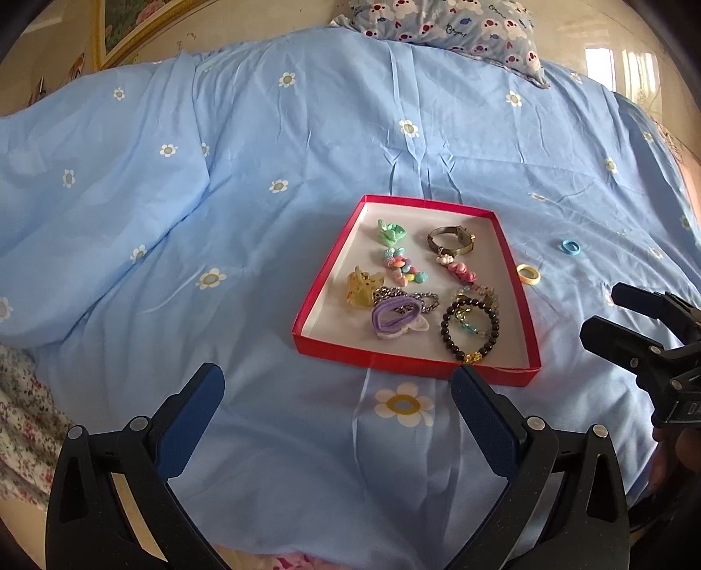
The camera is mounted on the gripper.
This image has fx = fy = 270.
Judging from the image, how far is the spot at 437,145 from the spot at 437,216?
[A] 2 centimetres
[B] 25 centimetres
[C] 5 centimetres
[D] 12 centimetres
[B]
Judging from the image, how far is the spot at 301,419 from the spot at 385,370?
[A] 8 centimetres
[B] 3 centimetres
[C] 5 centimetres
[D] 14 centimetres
[A]
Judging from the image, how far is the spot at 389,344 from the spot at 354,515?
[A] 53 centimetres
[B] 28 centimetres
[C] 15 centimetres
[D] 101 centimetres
[C]
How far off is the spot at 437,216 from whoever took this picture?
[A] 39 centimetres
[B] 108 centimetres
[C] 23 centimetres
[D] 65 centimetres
[A]
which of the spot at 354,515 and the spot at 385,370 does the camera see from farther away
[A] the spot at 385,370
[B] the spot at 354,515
[A]
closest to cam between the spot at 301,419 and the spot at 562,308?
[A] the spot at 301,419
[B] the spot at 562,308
[A]
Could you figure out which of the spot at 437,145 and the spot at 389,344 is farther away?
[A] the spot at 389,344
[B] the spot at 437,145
[B]
